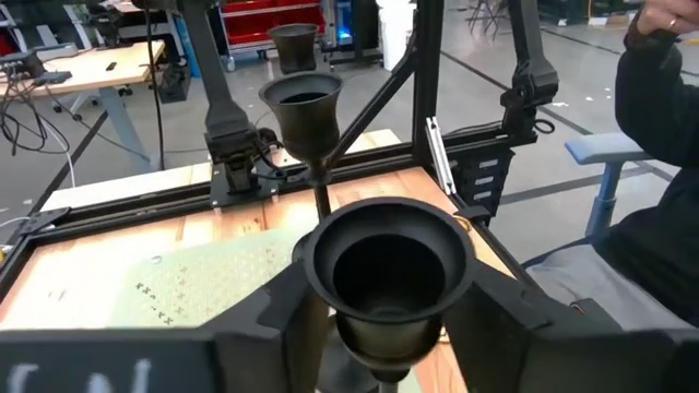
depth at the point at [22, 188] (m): 2.290
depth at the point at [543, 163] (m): 2.182
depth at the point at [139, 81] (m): 1.574
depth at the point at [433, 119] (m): 0.675
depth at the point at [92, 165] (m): 2.454
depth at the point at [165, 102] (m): 1.748
